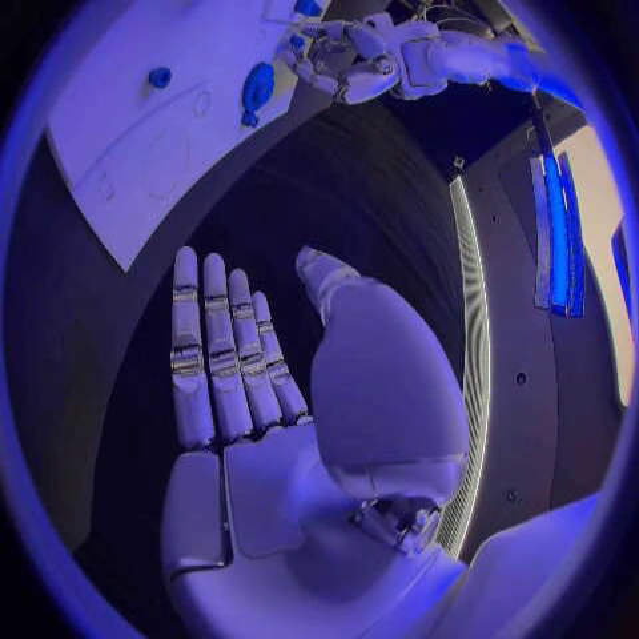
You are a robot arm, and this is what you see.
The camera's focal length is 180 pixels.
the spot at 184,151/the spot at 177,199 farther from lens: spot at 177,199
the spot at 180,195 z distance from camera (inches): 6
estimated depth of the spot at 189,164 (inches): 6
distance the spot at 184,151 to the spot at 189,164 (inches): 1
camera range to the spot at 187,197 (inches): 7
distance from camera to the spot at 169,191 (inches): 6
